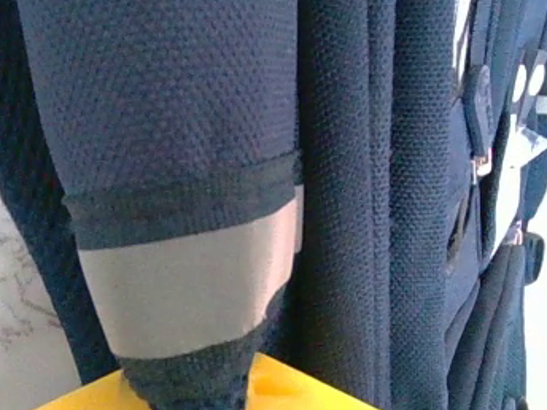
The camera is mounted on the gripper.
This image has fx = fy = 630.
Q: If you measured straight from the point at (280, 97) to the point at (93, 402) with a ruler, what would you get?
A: ~4.2cm
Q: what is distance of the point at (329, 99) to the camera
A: ~9.1cm
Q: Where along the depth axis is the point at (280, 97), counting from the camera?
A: ~6.9cm
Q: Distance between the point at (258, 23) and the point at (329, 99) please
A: ~2.9cm
